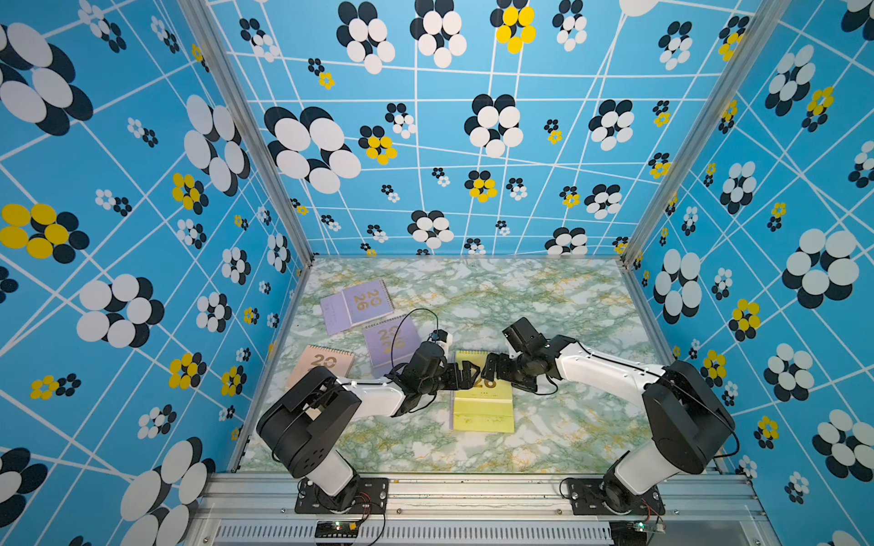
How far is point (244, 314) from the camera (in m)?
0.908
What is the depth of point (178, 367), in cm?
68.7
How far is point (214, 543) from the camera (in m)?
0.707
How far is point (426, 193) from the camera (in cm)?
107.2
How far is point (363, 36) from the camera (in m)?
0.753
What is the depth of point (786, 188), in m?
0.685
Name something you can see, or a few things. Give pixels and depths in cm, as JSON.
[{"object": "green calendar", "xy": [488, 406], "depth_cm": 87.1}, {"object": "aluminium front rail", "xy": [424, 509], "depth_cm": 74.5}, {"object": "pink calendar", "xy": [338, 361], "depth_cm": 95.8}]
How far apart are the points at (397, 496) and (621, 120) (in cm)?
109.7
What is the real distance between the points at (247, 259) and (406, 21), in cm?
70.4
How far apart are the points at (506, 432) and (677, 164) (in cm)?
88.5
